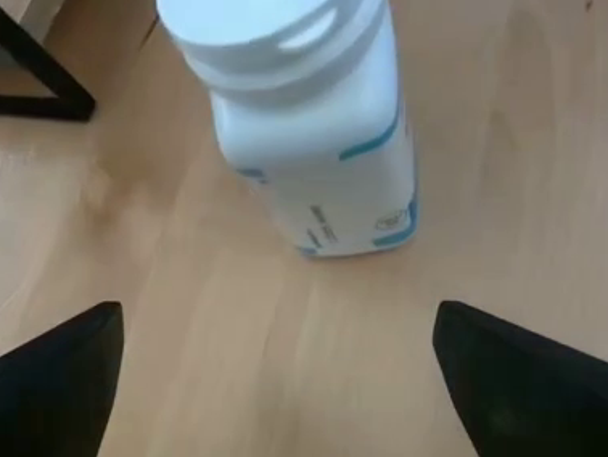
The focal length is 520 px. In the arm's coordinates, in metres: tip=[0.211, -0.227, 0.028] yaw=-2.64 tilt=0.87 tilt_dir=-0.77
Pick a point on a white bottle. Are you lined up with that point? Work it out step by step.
White bottle: pixel (275, 15)
Where the gripper would land if it went straight down: (313, 370)
Gap right in the image ≈ 0.014 m (measured parallel to the ground, though from here the point appears left of the landing spot)
Gap up in the image ≈ 0.037 m
Image right, in the arm's axes = (cos(yaw), sin(yaw)) = (cos(-2.64), sin(-2.64)) = (-0.877, -0.481)
Image up, in the arm's axes = (-sin(yaw), cos(yaw)) = (0.481, -0.877)
Move = gap right * image right + gap up * image up = 0.014 * (-0.877, -0.481) + 0.037 * (0.481, -0.877) = (0.006, -0.039) m
Target = tip + move = (0.211, -0.227) + (0.006, -0.039) = (0.217, -0.266) m
Distance to move = sqrt(0.006^2 + (-0.039)^2) = 0.039 m
Lined up (within 0.02 m)? 0.039 >= 0.02, so no
